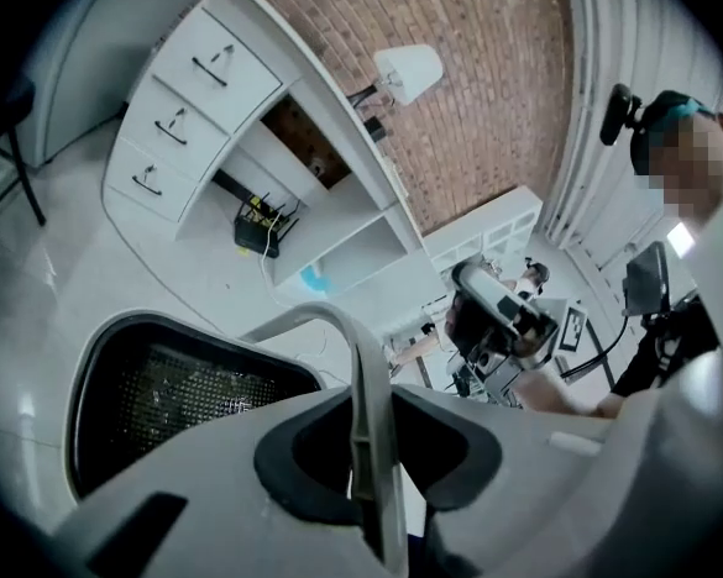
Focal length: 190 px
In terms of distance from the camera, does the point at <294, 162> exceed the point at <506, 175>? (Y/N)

N

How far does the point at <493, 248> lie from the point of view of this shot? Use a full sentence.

The point at <493, 248> is at a depth of 1.72m.

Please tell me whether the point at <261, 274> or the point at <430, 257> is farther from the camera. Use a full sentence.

Out of the point at <261, 274> and the point at <430, 257>, the one further from the camera is the point at <430, 257>.

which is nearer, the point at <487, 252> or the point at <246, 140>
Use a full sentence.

Between the point at <487, 252> and the point at <246, 140>, the one closer to the camera is the point at <246, 140>.

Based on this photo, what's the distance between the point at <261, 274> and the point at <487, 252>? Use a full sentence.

The point at <261, 274> and the point at <487, 252> are 2.09m apart.

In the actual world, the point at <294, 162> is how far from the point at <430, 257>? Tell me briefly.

Straight-line distance, the point at <294, 162> to the point at <430, 257>: 1.26m.

